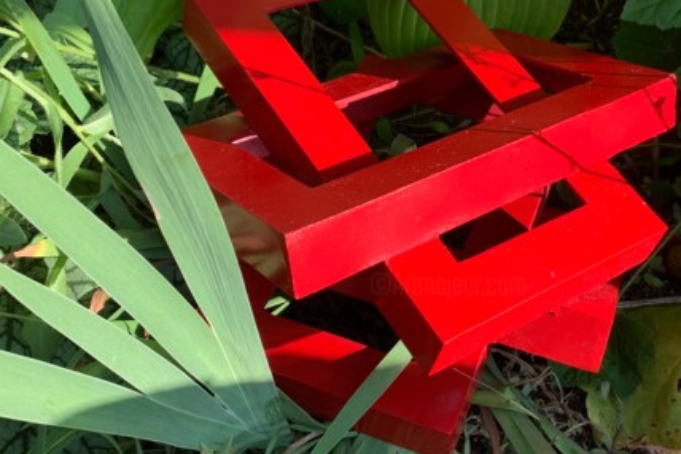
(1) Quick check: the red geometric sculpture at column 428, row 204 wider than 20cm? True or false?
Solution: True.
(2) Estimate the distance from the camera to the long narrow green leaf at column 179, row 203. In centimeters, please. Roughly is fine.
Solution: 111
